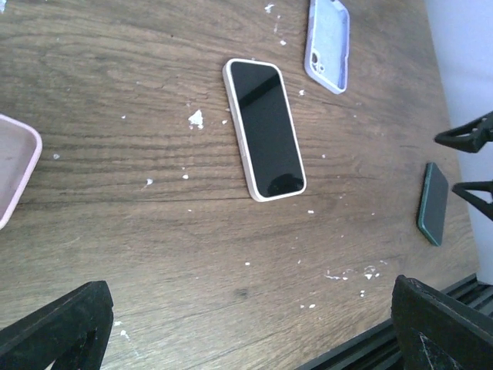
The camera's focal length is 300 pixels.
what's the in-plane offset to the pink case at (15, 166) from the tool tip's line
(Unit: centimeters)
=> The horizontal and vertical correction to target the pink case at (15, 166) is 15.5 centimetres left and 0.2 centimetres up.
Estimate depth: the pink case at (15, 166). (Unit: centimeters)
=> In this image, the depth of the pink case at (15, 166) is roughly 19.6 centimetres.
